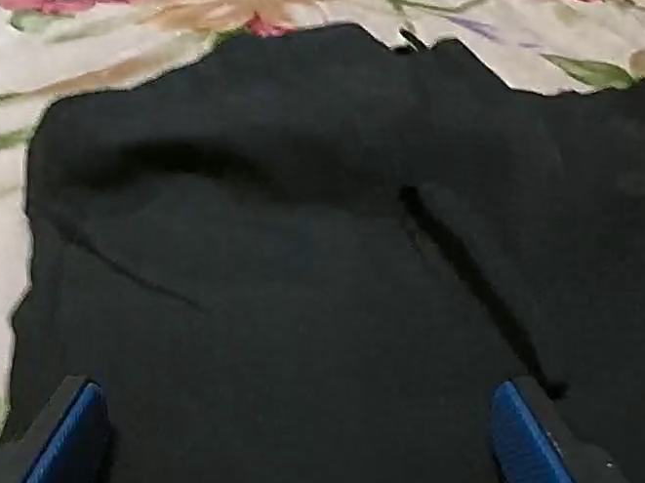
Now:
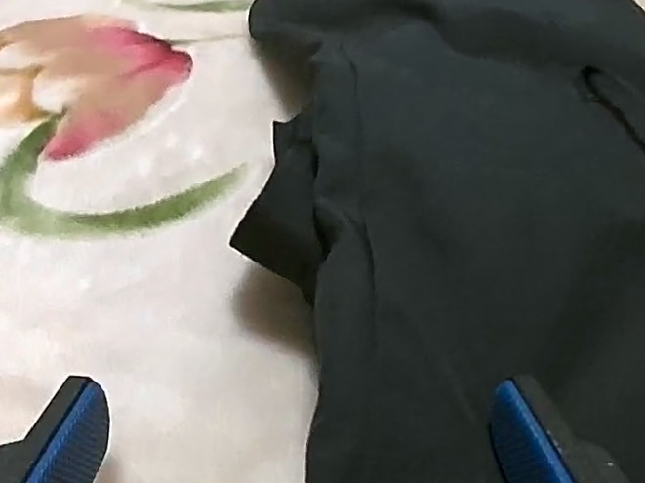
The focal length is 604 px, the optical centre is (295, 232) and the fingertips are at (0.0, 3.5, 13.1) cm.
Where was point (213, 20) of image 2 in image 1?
[1, 166]
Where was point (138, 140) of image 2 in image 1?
out of view
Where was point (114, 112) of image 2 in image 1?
out of view
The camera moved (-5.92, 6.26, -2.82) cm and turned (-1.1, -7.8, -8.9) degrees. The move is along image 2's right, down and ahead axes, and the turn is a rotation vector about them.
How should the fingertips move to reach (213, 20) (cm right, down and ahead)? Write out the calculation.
Match in image 1: (1, 166)
Lens distortion: too large to triangulate
Depth ≈ 34.1 cm
Right of the camera ≈ -4.9 cm
Down from the camera ≈ -12.6 cm
From the fingertips = (right, down, depth) - fingertips = (-4.9, -12.6, 34.1) - (0.0, 3.5, 13.1) = (-4.9, -16.1, 21.0) cm
If I closed now, would that point be between the fingertips? no
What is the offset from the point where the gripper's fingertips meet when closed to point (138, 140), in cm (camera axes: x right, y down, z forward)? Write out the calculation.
Match in image 1: out of view, so can't triangulate
Depth ≈ 24.3 cm
Right of the camera ≈ -6.6 cm
Down from the camera ≈ -3.8 cm
From the fingertips = (right, down, depth) - fingertips = (-6.6, -3.8, 24.3) - (0.0, 3.5, 13.1) = (-6.6, -7.3, 11.2) cm
If I closed now, would that point be between the fingertips? no
